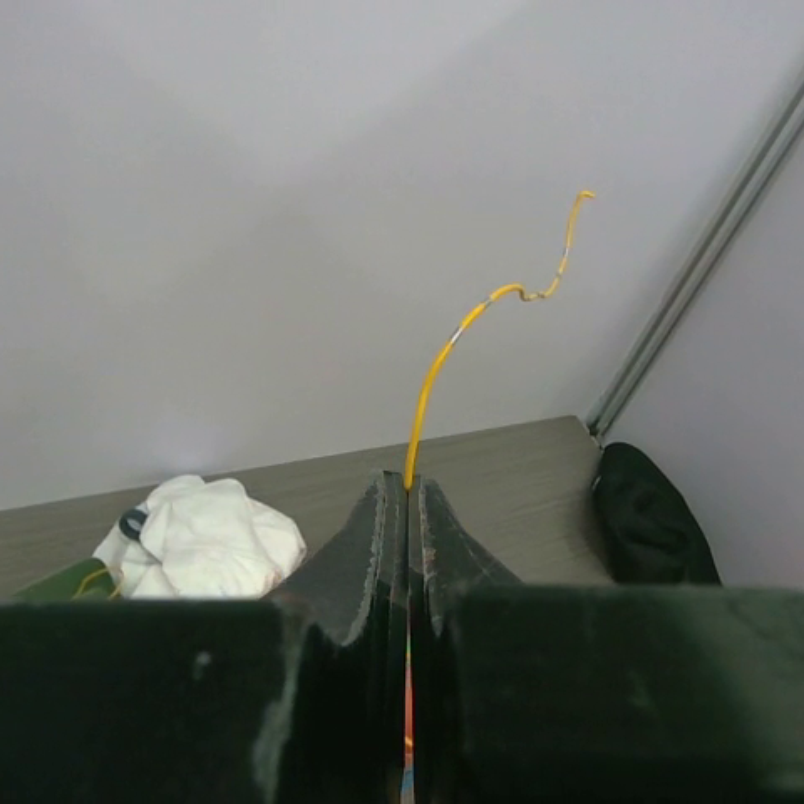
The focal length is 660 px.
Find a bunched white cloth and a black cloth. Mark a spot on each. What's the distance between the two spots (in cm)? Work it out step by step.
Bunched white cloth: at (210, 536), depth ≈ 67.5 cm
Black cloth: at (652, 521), depth ≈ 83.7 cm
Difference in the image plane ≈ 51.2 cm
Depth difference = 83.7 - 67.5 = 16.2 cm
Total distance = √(difference in the image plane² + depth difference²) = √(51.2² + 16.2²) = 53.7 cm
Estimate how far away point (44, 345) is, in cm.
58.6
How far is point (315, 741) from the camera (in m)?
0.040
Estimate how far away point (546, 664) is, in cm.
3.2
